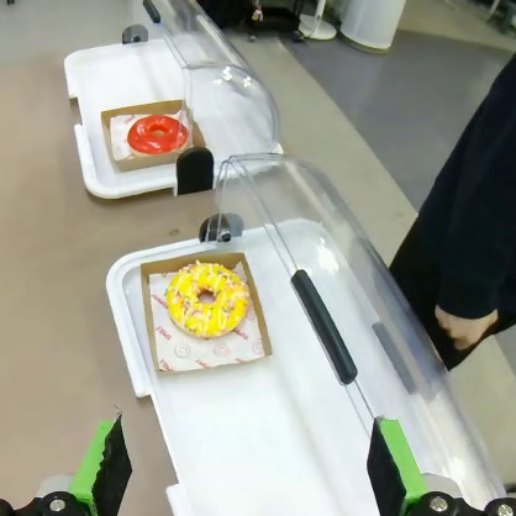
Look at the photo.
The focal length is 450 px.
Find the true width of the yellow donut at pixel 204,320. Around 9 cm
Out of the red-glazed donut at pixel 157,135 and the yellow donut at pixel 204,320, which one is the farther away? The red-glazed donut
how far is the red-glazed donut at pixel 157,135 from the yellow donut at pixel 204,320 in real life Around 32 cm
